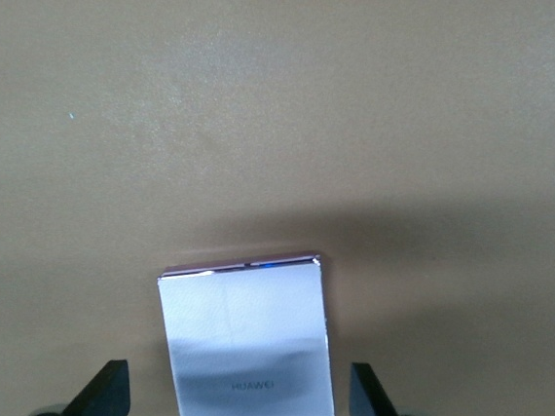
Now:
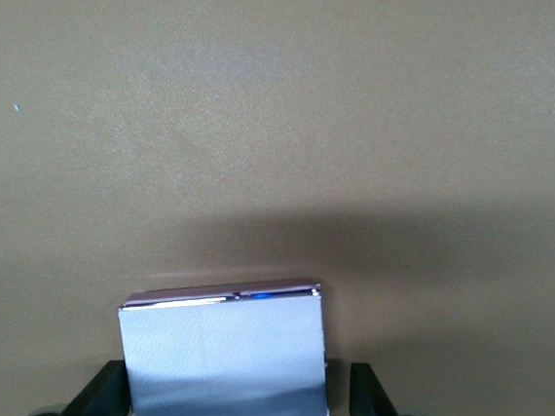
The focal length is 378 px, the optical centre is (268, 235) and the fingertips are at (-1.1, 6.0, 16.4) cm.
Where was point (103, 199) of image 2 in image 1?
[143, 189]
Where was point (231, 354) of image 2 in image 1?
[249, 312]
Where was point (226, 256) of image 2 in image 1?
[244, 234]
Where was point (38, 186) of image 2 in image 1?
[89, 180]
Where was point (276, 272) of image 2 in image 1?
[284, 246]
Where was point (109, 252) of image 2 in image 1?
[148, 233]
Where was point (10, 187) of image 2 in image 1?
[66, 181]
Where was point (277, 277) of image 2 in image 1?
[285, 250]
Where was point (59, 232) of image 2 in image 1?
[107, 217]
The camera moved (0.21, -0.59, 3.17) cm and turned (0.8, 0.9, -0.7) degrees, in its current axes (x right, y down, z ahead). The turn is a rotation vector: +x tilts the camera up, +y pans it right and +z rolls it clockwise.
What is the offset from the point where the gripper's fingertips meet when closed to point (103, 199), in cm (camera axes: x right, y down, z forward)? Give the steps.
In image 1: (143, 189)
Lens distortion: small
Corrected for the turn = (143, 189) rotated by (-0.8, -0.9, 0.7) degrees = (137, 193)
Parallax in x = 137 - 103 = 34 px
Pixels from centre = 137 - 268 = -131 px
Depth = (focal length × move right - pixels from centre × move ahead) / parallax = (378 × 0.21 - (-131) × 3.17) / 34 = (79.38 - (-415.27)) / 34 = 494.65 / 34 = 14.5 cm
Right of the camera = (x - centre x) × depth / focal length = (103 - 268) × 14.5 / 378 = -6.3 cm
Down from the camera = (y - centre y) × depth / focal length = (199 - 235) × 14.5 / 378 = -1.4 cm
Offset = (right, down, depth) - fingertips = (-6.3, -1.4, 14.5) - (-1.1, 6.0, 16.4) = (-5.2, -7.4, -1.9) cm
Would closing now pinch that exact spot? no
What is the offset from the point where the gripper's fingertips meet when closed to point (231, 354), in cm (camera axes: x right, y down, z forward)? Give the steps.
In image 1: (249, 312)
Lens distortion: small
Corrected for the turn = (249, 312) rotated by (-0.8, -0.9, 0.7) degrees = (242, 317)
Parallax in y = 317 - 354 = -37 px
Pixels from centre = 317 - 235 = 82 px
Depth = (focal length × move down - pixels from centre × move ahead) / parallax = (378 × (-0.59) - 82 × 3.17) / (-37) = (-223.02 - 259.94) / (-37) = -482.96 / (-37) = 13.1 cm
Right of the camera = (x - centre x) × depth / focal length = (231 - 268) × 13.1 / 378 = -1.3 cm
Down from the camera = (y - centre y) × depth / focal length = (354 - 235) × 13.1 / 378 = 4.1 cm
Offset = (right, down, depth) - fingertips = (-1.3, 4.1, 13.1) - (-1.1, 6.0, 16.4) = (-0.2, -1.9, -3.3) cm
Would closing now pinch that exact spot? no
